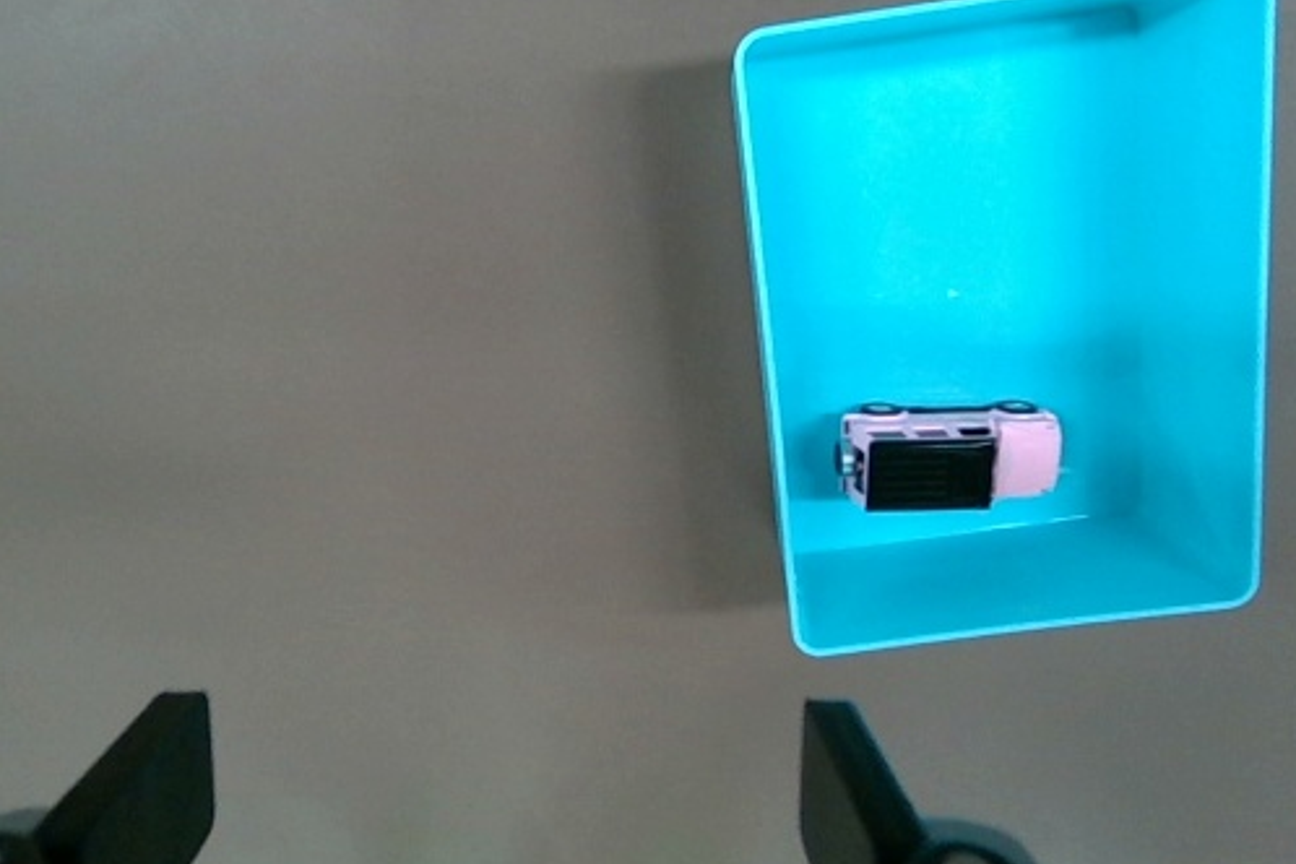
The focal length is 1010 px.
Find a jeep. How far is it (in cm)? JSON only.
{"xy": [943, 459], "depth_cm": 54.9}
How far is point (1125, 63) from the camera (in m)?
0.544
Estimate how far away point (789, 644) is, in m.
0.638
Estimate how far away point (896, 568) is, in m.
0.592
